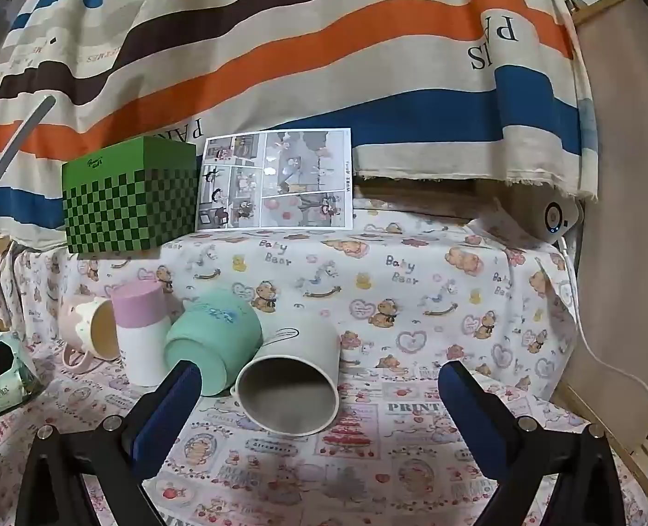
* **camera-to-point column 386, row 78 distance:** 298mm
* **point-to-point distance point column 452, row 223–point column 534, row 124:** 205mm
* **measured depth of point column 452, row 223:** 377mm
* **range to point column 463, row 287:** 286mm
